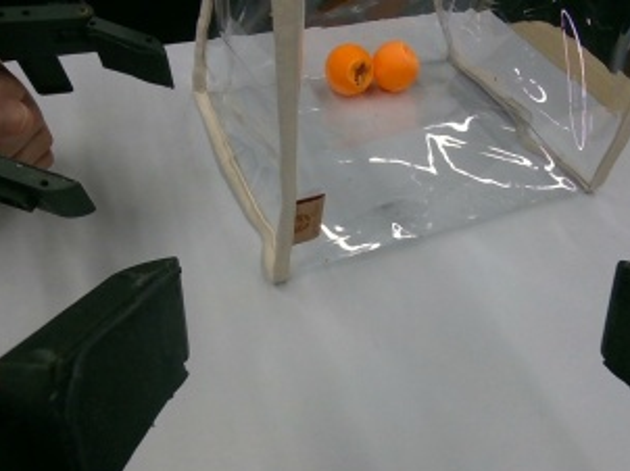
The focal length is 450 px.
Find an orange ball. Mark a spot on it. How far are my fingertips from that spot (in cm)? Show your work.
Where the fingertips would meet: pixel (391, 283), depth ≈ 11.2 cm
Orange ball: pixel (349, 61), depth ≈ 36.3 cm
Forward = object depth - fingertip depth = 36.3 - 11.2 = 25.1 cm
Right of the fingertips ≈ -1.3 cm
Down from the fingertips ≈ -16.0 cm
Straight-line distance = sqrt(forward^2 + right^2 + down^2) = sqrt(25.1^2 + (-1.3)^2 + (-16.0)^2) = 29.8 cm
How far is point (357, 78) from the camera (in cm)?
37.7
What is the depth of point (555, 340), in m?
0.257
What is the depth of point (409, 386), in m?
0.233
